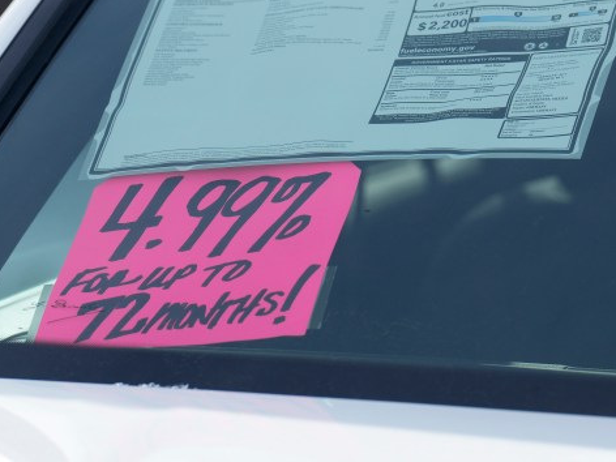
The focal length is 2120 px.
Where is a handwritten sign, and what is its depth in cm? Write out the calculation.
Position in the image: (201, 256)
Opposite edges: (47, 303), (350, 206)
Size in pixels = sqrt((350 - 47)^2 + (303 - 206)^2) = 318 px
True size ≈ 24.0 cm
Depth = focal length * true size / size in pixels = 2120 * 24.0 / 318 = 160.0 cm
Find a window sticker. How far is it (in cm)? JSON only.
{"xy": [371, 56], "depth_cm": 168.4}
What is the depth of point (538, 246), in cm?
161.4
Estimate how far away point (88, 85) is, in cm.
173.7
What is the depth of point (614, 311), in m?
1.566
